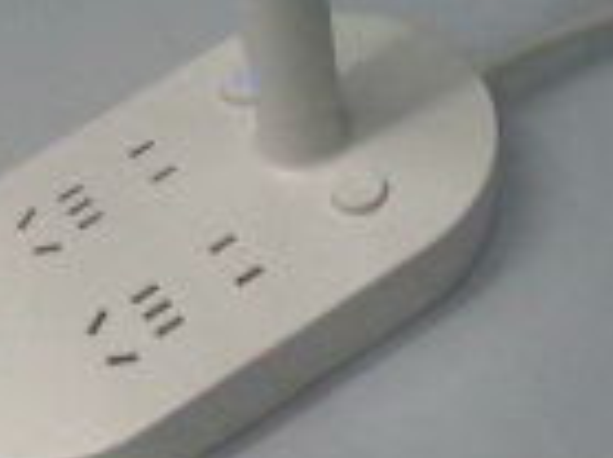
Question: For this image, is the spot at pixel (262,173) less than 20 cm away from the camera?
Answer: No.

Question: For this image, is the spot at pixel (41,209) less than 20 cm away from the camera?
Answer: No.

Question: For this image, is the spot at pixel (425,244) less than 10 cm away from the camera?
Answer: No.

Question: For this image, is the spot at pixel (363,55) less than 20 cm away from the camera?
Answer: No.

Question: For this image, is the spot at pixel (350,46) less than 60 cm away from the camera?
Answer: Yes.

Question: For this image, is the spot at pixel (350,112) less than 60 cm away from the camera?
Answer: Yes.

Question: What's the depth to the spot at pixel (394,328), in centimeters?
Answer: 26.3 cm.

